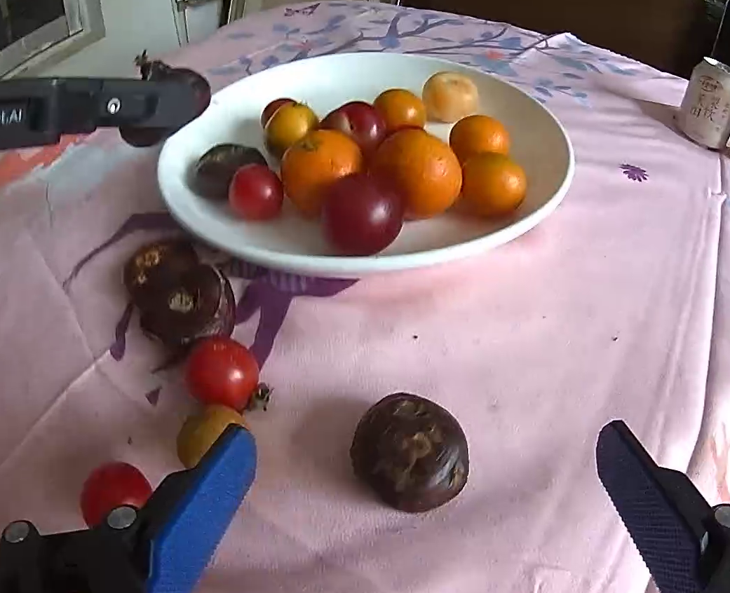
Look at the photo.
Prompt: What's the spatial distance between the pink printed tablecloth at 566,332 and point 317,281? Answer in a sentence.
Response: The distance from the pink printed tablecloth at 566,332 to point 317,281 is 12.1 cm.

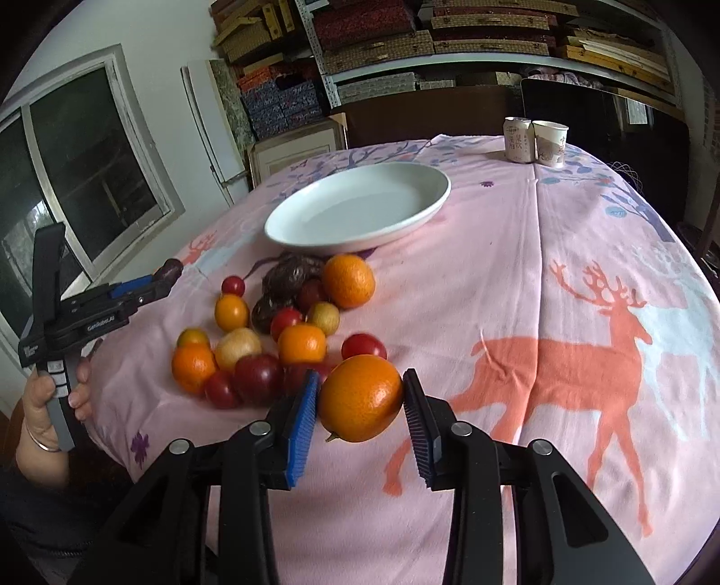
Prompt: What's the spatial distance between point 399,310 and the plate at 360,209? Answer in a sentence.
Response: The distance from point 399,310 to the plate at 360,209 is 21.2 cm.

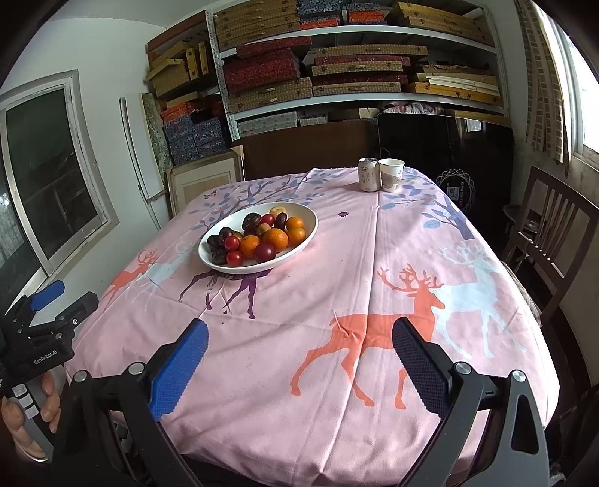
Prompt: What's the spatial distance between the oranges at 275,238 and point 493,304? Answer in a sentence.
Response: The distance from the oranges at 275,238 to point 493,304 is 37.8 cm.

